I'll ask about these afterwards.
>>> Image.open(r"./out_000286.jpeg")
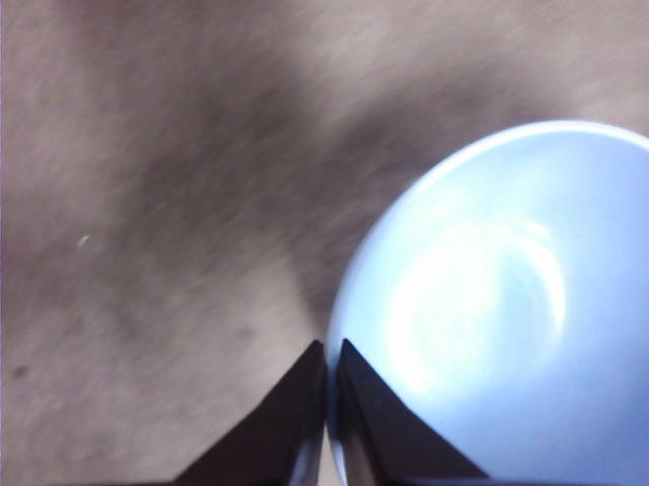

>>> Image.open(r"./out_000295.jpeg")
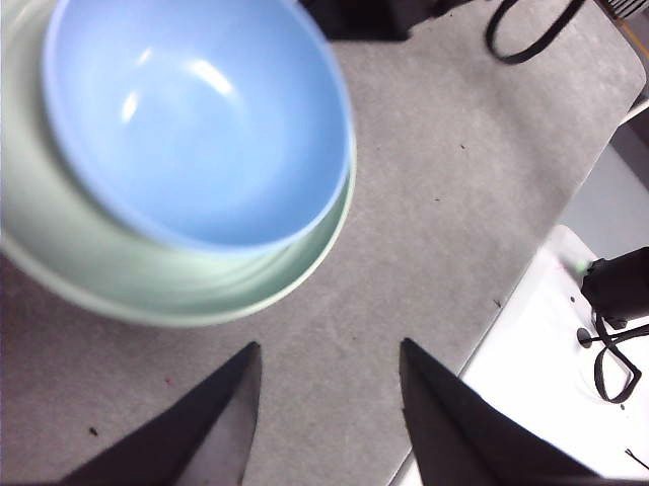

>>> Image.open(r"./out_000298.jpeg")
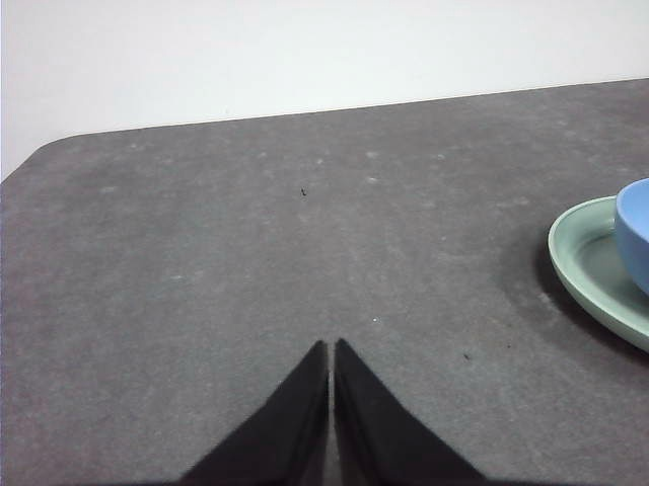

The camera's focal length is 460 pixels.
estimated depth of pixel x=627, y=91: 28.1 inches.
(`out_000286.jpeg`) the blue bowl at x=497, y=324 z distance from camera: 6.8 inches.
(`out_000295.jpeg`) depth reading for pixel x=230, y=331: 11.5 inches.
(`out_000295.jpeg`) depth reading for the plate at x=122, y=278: 9.0 inches.
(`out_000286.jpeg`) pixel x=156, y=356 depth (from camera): 6.6 inches.
